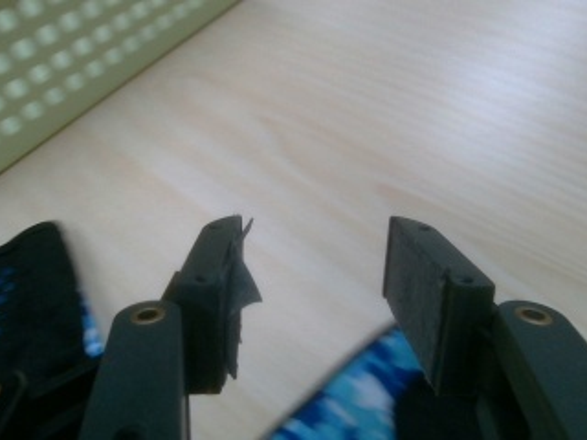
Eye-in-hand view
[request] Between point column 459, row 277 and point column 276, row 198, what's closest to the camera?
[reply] point column 459, row 277
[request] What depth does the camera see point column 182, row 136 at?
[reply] 23.7 centimeters
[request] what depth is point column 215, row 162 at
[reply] 22.5 centimeters
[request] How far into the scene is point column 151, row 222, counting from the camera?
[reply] 20.5 centimeters
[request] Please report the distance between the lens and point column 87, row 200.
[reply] 21.4 centimeters
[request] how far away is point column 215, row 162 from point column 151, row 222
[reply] 5.0 centimeters
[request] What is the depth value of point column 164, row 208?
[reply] 21.0 centimeters
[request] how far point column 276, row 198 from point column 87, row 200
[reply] 10.4 centimeters
